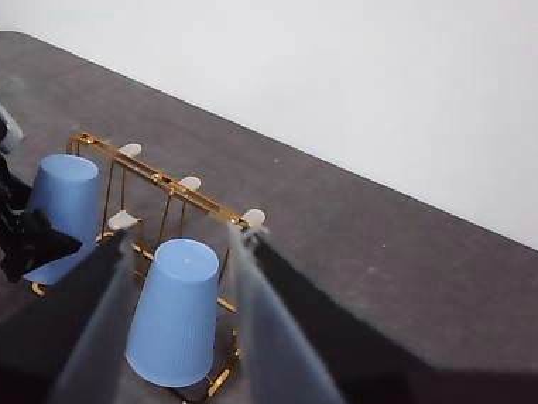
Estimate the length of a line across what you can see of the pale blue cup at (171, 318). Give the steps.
Real size ≈ 12.8 cm
Opposite edges: (166, 386), (179, 238)
Size in the image = √((179 − 166)² + (386 − 238)²) = 149 px
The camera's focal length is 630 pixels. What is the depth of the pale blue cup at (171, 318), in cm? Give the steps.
Distance from the camera = focal length × real size / size in the image = 630 × 12.8 / 149 = 54.1 cm
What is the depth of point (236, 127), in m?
1.034
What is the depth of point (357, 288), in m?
0.748
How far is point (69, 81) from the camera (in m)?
1.101
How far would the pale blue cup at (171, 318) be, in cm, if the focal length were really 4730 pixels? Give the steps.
Distance from the camera = focal length × real size / size in the image = 4730 × 12.8 / 149 = 406.3 cm
